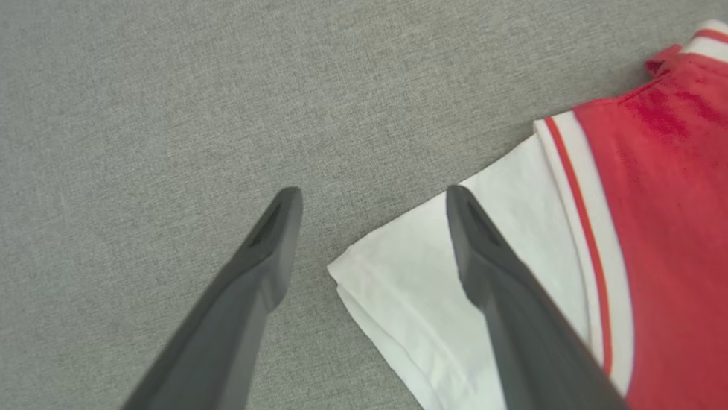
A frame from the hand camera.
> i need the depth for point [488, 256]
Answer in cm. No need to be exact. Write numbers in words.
Eight centimetres.
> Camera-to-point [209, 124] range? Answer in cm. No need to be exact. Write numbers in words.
Nineteen centimetres.
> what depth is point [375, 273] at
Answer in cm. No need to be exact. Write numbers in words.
Nineteen centimetres.
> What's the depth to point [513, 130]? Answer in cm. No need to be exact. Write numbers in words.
Eighteen centimetres.
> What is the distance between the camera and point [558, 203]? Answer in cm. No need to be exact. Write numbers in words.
Eighteen centimetres.
